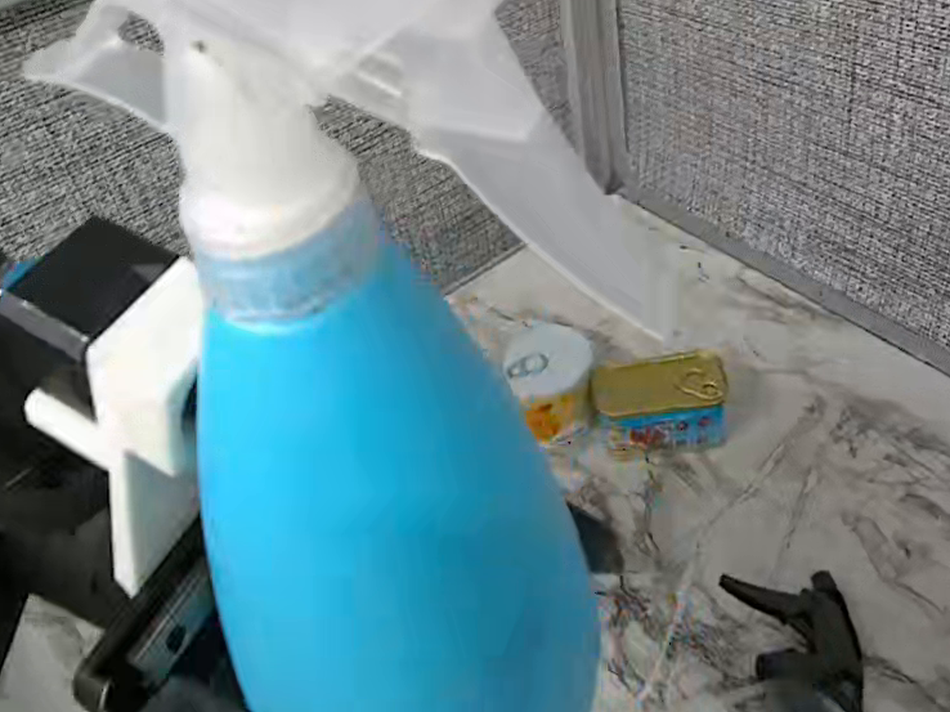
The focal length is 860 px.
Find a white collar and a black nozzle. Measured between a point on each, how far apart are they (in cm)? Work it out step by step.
White collar: pixel (267, 171), depth ≈ 13.9 cm
Black nozzle: pixel (809, 635), depth ≈ 54.0 cm
Difference in the image plane ≈ 33.3 cm
Depth difference = 54.0 − 13.9 = 40.1 cm
Total distance = √(difference in the image plane² + depth difference²) = √(33.3² + 40.1²) = 52.1 cm
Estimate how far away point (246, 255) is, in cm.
14.2
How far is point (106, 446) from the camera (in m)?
0.189
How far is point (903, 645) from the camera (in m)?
0.536
